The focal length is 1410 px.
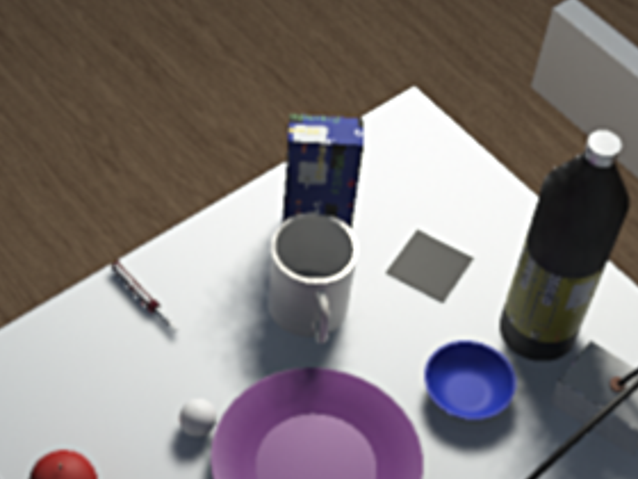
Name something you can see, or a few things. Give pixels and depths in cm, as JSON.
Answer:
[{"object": "box", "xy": [322, 167], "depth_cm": 152.7}, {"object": "mug", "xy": [313, 258], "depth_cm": 159.1}, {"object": "bottle", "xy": [566, 252], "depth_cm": 140.7}]

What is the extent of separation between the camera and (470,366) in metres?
1.54

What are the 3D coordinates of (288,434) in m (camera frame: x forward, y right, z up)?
(1.476, -0.032, -0.205)

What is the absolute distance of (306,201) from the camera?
157.3cm

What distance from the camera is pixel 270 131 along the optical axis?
289.6cm

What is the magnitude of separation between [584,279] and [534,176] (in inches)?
57.00

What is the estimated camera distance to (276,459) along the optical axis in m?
1.46

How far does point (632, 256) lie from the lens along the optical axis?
2764 mm

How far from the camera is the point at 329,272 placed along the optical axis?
1.60 meters

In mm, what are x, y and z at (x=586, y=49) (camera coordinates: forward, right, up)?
(2823, 524, 371)

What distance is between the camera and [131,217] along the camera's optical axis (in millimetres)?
2734

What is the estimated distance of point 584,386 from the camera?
1.49 m
